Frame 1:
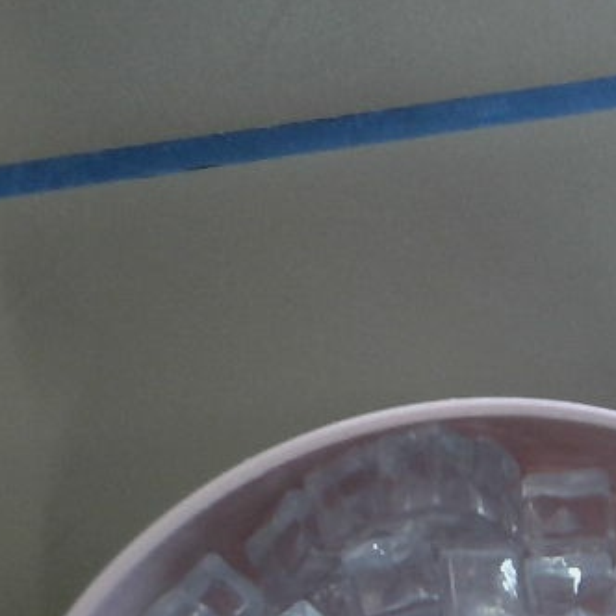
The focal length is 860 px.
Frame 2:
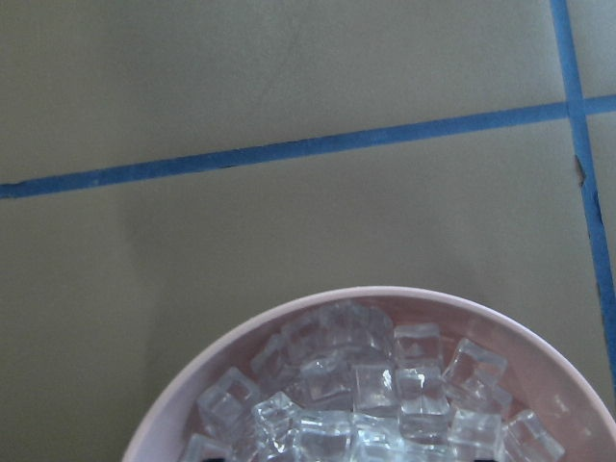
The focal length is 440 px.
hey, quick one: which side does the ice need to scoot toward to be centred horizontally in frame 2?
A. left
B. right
A
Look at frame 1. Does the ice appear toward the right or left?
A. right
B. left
A
